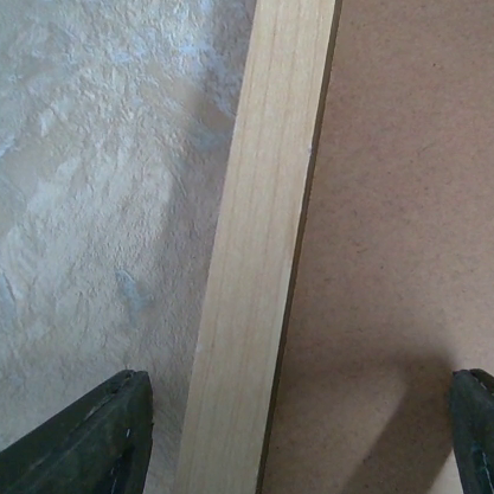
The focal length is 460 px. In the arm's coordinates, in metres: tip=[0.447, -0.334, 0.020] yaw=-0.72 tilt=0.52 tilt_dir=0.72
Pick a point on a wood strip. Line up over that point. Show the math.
Wood strip: at (201, 487)
Going straight down, the gripper lands at: (299, 393)
Gap right in the picture ≈ -0.019 m
Gap up in the picture ≈ -0.011 m
Picture right, in the arm's axes = (cos(yaw), sin(yaw)) = (cos(-0.72), sin(-0.72)) = (0.752, -0.659)
Picture up, in the arm's axes = (-sin(yaw), cos(yaw)) = (0.659, 0.752)
Move = gap right × picture right + gap up × picture up = -0.019 × (0.752, -0.659) + (-0.011) × (0.659, 0.752) = (-0.022, 0.004) m
Target = tip + move = (0.447, -0.334) + (-0.022, 0.004) = (0.425, -0.330) m
Distance to move = √((-0.022)² + 0.004²) = 0.022 m
Lined up before moving (within 0.02 m)? 0.022 ≥ 0.02, so no
